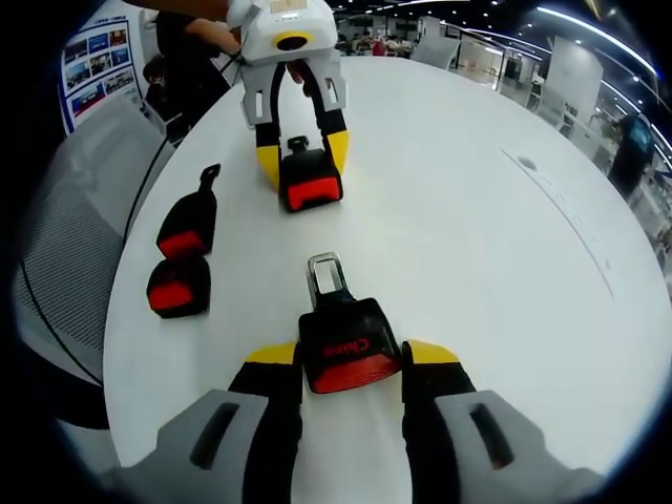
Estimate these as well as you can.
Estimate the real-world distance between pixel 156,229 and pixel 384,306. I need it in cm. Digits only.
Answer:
25.8
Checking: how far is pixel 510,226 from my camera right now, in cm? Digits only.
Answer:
17.7
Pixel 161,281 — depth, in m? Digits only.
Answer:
0.117
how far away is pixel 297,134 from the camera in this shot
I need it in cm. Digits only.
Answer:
29.6
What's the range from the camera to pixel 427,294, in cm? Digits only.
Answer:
14.1
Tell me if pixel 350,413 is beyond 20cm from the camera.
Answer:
nope
